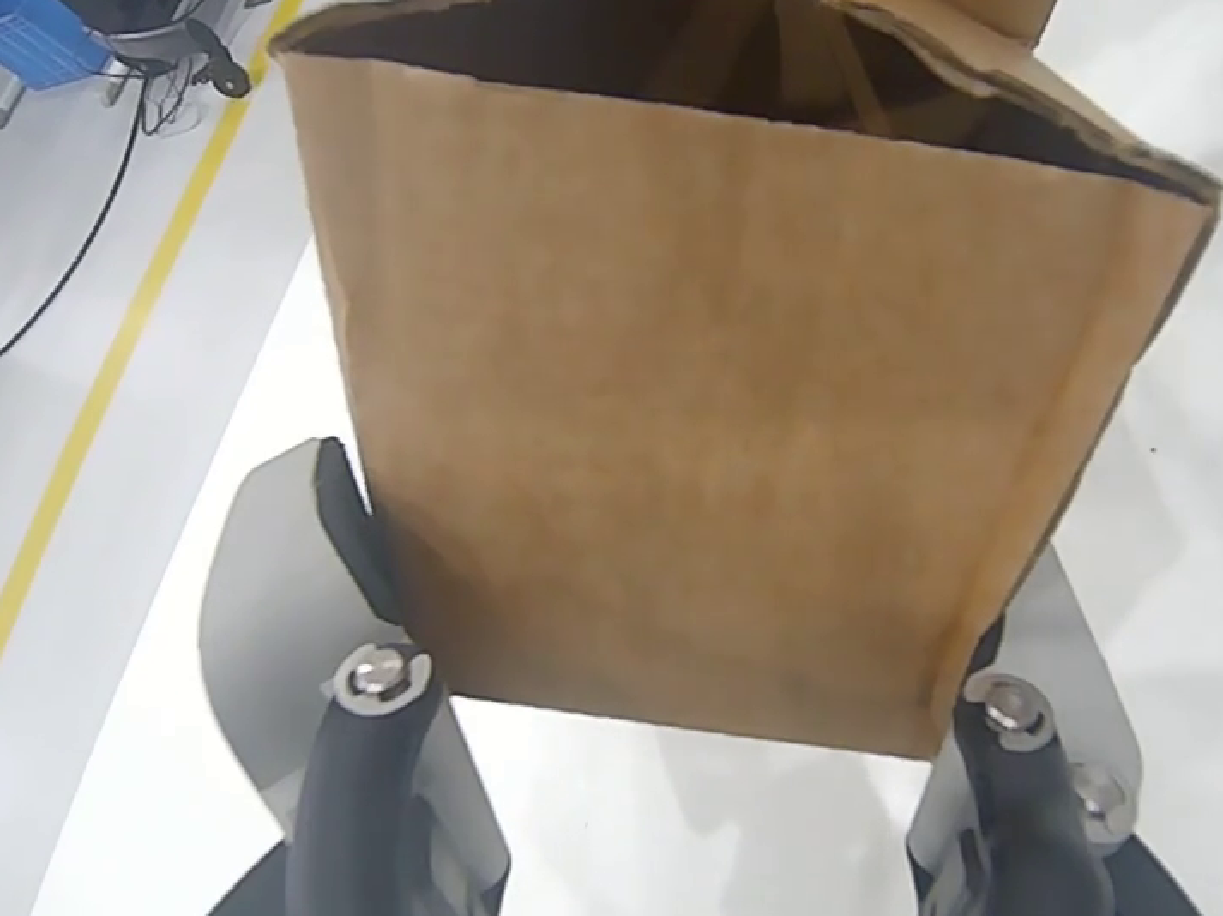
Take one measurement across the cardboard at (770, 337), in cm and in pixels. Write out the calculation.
Physical size ≈ 8.9 cm
Endpoints: (355, 428), (1202, 244)
Size in pixels = √((1202 − 355)² + (428 − 244)²) = 867 px
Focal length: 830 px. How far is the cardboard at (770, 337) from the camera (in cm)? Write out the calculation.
Distance from the camera = focal length × physical size ÷ size in pixels = 830 × 8.9 ÷ 867 = 8.5 cm
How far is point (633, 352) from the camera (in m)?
0.09
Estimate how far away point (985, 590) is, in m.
0.10
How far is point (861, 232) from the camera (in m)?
0.08
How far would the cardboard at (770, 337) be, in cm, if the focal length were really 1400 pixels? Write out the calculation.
Distance from the camera = focal length × physical size ÷ size in pixels = 1400 × 8.9 ÷ 867 = 14.4 cm
